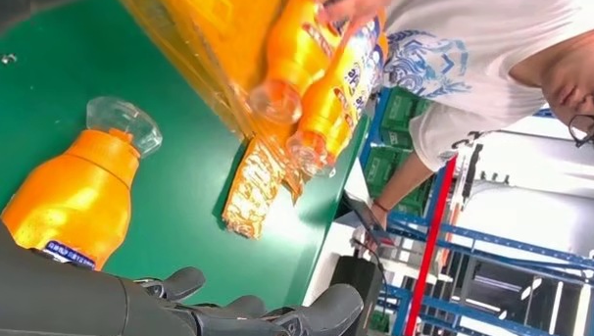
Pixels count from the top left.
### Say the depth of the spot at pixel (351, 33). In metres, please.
roughly 0.659 m

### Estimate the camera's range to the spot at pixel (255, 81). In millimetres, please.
roughly 550 mm

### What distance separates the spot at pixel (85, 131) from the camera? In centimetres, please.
roughly 32.9 cm

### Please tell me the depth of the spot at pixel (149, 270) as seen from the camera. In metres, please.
roughly 0.441 m

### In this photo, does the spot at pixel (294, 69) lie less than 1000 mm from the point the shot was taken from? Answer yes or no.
yes

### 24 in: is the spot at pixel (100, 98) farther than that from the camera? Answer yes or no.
no

